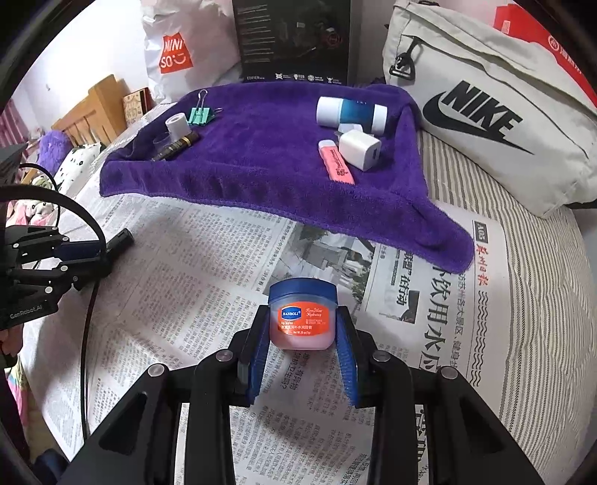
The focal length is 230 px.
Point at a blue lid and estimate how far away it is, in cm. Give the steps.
Pixel: (295, 285)
Edge pixels: (269, 290), (336, 291)
Apparent span = sqrt((336 - 269)^2 + (291 - 290)^2) = 67 px
True span: about 3.5 cm
Distance = focal length * true span / apparent span = 230 * 3.5 / 67 = 12.0 cm
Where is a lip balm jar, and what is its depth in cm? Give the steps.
Pixel: (303, 305)
Edge pixels: (302, 278), (302, 350)
Apparent span = 350 - 278 = 72 px
True span: about 3.6 cm
Distance = focal length * true span / apparent span = 230 * 3.6 / 72 = 11.5 cm
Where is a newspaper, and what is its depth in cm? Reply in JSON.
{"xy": [197, 271], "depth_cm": 14.9}
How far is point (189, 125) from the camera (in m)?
0.27
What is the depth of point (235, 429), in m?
0.09
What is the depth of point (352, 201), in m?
0.14
